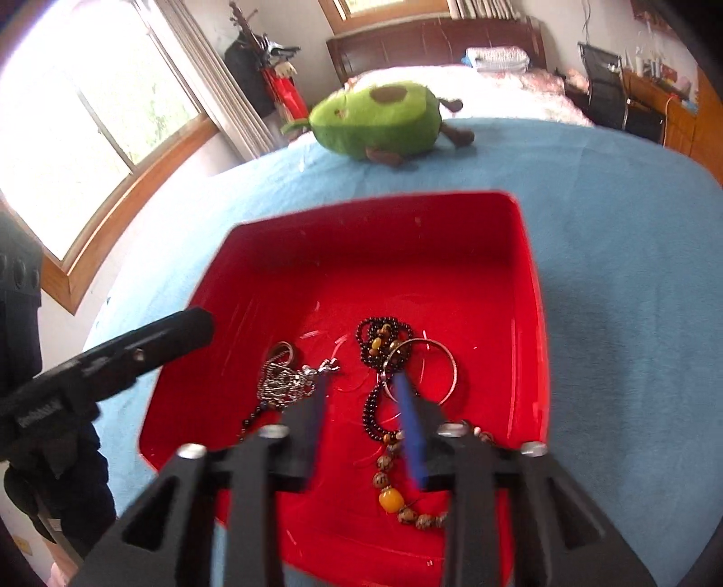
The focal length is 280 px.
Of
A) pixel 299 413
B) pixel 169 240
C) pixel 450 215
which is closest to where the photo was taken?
pixel 299 413

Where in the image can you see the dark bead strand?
[382, 343]

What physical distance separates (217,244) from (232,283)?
182 millimetres

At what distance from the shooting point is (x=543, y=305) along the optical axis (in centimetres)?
17.4

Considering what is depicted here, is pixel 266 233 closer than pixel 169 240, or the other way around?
pixel 266 233

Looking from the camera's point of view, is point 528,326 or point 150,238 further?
point 150,238

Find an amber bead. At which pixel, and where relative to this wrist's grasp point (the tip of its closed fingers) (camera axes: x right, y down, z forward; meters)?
(391,499), offset (0.017, 0.078, 0.008)

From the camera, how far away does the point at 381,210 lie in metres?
0.20

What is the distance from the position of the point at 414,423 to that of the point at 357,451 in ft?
0.35

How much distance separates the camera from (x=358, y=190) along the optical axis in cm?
32.4

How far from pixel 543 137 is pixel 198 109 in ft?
6.89

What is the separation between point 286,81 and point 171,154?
1.08 meters

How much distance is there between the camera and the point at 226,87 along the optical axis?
4.128 ft

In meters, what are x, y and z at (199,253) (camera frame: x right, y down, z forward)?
(-0.267, -0.091, 0.398)

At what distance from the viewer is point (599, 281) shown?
6.42 inches

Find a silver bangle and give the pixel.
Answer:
(445, 366)

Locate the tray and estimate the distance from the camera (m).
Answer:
[375, 203], 0.196 m

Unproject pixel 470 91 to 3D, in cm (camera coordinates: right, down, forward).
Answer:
(65.4, -130.0, 118.9)

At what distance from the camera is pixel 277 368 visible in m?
0.22

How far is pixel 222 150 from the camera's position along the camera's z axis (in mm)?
1527

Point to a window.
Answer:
(91, 113)

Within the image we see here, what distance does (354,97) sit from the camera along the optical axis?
0.960 ft
